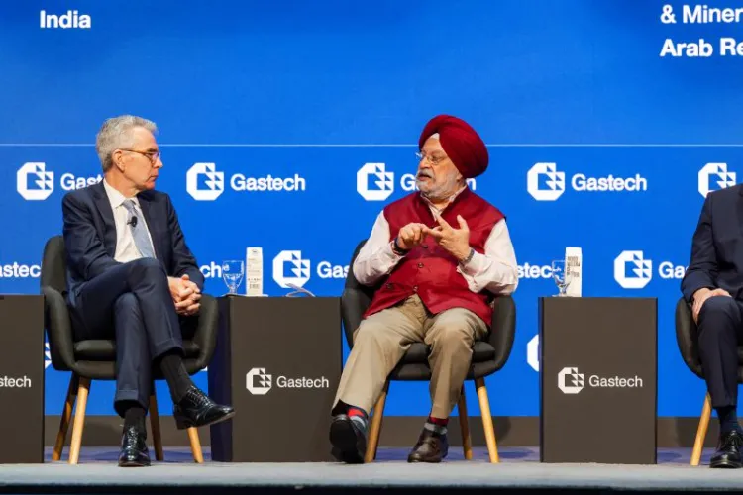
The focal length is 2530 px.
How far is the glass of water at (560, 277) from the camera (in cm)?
943.0
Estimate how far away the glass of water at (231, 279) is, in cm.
941.4
